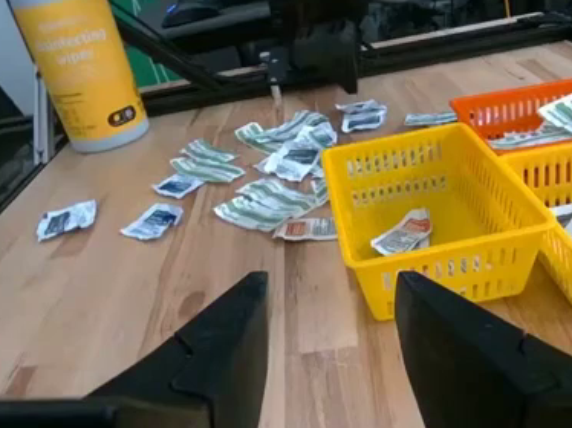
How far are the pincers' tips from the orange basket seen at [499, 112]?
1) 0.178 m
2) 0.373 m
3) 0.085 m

2

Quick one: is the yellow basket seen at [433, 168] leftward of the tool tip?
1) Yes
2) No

2

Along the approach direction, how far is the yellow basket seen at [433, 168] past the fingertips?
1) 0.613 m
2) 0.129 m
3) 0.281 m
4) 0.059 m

3

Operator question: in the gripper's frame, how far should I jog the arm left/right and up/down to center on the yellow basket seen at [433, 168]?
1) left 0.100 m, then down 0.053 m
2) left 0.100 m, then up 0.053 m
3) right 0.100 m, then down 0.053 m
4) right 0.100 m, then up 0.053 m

3

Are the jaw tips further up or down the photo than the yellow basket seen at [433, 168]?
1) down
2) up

1

